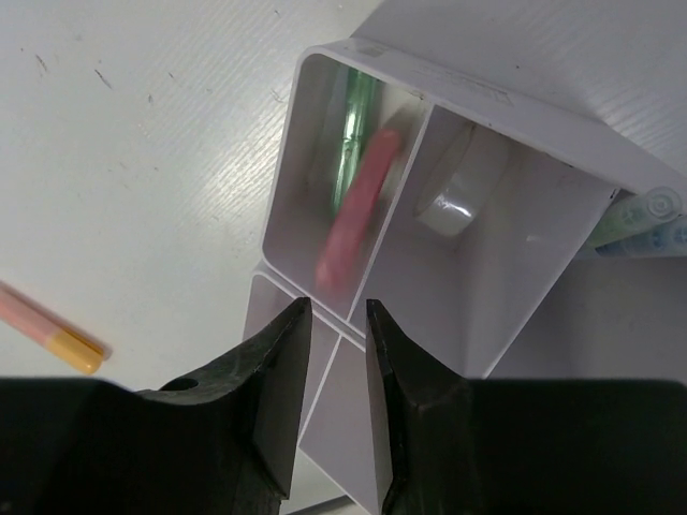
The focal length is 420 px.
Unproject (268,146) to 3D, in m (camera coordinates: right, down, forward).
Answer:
(-0.047, -0.061, 0.236)

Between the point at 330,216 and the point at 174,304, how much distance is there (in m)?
0.157

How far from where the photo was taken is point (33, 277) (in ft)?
1.066

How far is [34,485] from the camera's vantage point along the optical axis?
29mm

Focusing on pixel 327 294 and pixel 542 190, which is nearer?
pixel 542 190

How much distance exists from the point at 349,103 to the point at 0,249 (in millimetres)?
299

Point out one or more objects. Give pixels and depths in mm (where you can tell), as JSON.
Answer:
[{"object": "white divided tray", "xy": [505, 119], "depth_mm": 123}, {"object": "clear tape ring", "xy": [446, 205]}, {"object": "green marker", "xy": [354, 129], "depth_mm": 200}, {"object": "pink marker", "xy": [360, 205], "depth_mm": 193}]

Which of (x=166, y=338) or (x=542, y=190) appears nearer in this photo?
(x=542, y=190)

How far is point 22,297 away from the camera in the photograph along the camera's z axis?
0.339 metres

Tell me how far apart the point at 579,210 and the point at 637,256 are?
2.2 centimetres

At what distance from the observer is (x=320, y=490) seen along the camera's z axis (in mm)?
413

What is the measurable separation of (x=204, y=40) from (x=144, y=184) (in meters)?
0.099

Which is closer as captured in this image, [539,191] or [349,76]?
[539,191]

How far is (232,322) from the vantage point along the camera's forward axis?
12.29 inches

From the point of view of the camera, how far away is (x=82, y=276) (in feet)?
1.033

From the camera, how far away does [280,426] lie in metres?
0.096

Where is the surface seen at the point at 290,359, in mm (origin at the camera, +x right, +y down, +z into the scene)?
(-16, 27, 107)

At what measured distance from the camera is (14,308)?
1.096 ft
